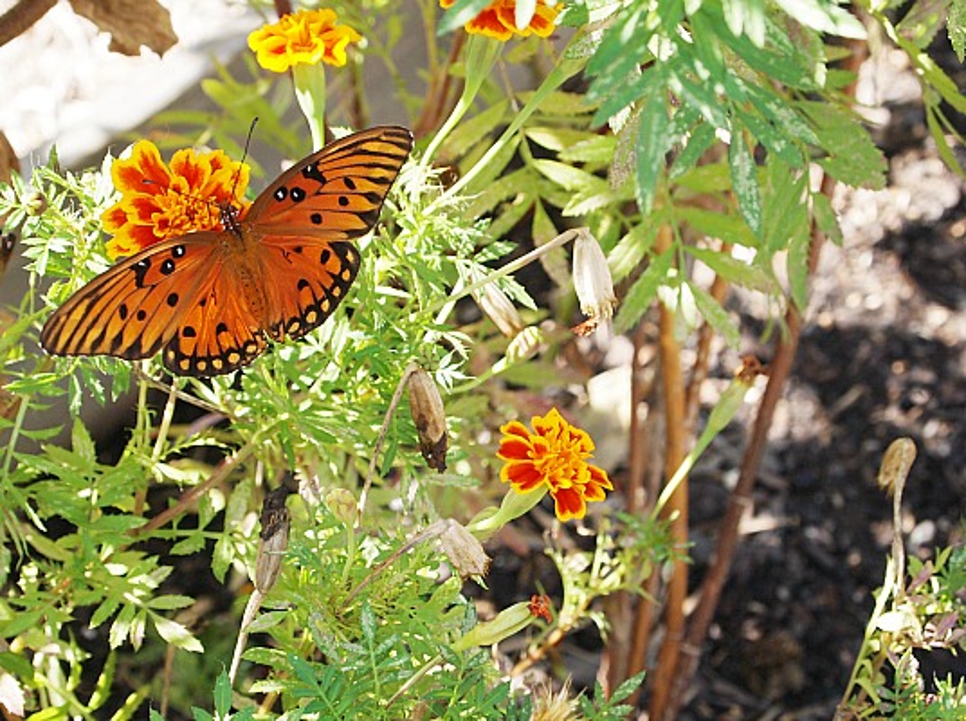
1. Sanity check: how long is the yellow marigold flower at (170,195) really?
Roughly 3.1 cm.
2. Find the depth of the dried seed pod at (273,539).
Roughly 37.8 cm.
3. Give me the depth of the serrated leaf at (651,150).
Roughly 33.3 cm.
4. I'd like the real length of the dried seed pod at (273,539), please.
Roughly 2.1 cm.
5. How far off is the yellow marigold flower at (170,195) from the dried seed pod at (273,539)?
Roughly 7.5 cm.
